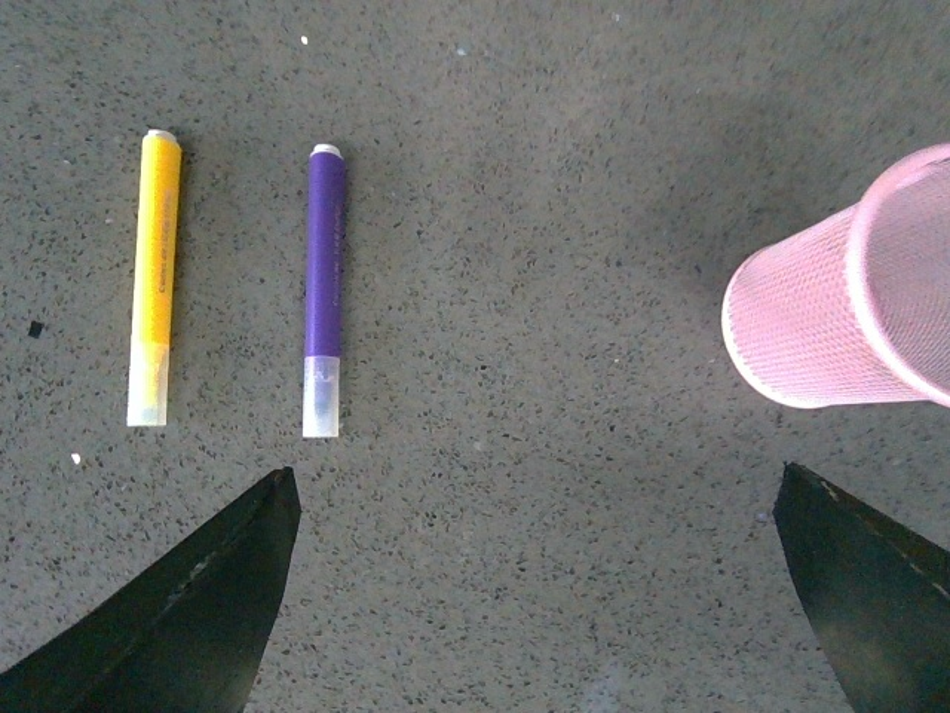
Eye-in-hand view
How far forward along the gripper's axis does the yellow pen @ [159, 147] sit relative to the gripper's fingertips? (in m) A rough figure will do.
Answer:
0.20
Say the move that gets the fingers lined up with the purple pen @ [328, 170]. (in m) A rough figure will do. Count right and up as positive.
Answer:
[-0.07, +0.01]
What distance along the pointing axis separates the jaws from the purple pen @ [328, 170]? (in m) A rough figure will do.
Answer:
0.20
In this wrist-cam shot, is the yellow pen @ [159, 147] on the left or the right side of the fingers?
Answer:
left
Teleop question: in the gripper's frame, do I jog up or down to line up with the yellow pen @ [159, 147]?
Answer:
up
